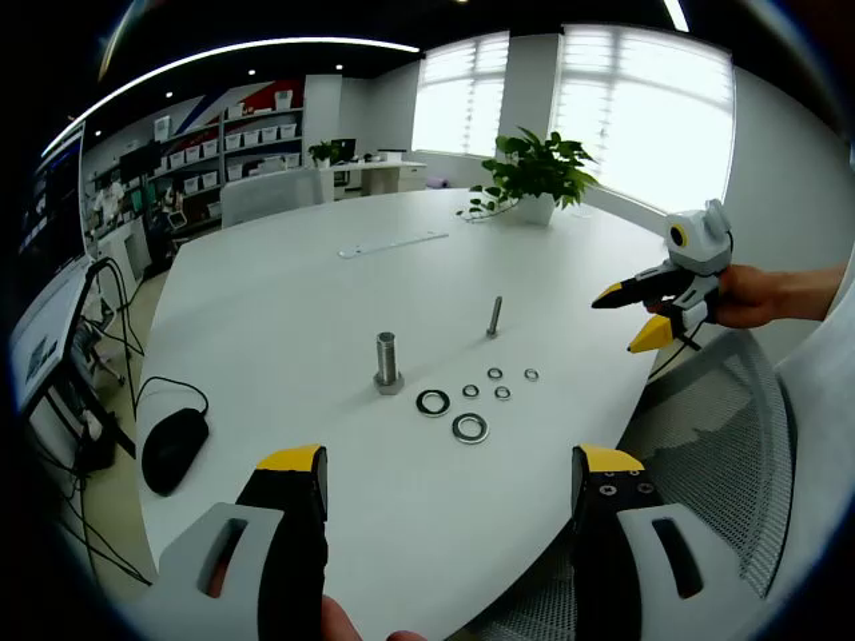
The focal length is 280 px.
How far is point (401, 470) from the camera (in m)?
0.23
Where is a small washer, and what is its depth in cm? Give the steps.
Pixel: (441, 394)
Edges: (416, 403), (449, 403)
Size in pixels = 449 − 416 = 33 px
Physical size ≈ 3.5 cm
Distance from the camera = focal length × physical size ÷ size in pixels = 280 × 3.5 ÷ 33 = 29.7 cm
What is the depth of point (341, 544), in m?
0.16
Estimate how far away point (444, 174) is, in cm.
346.2
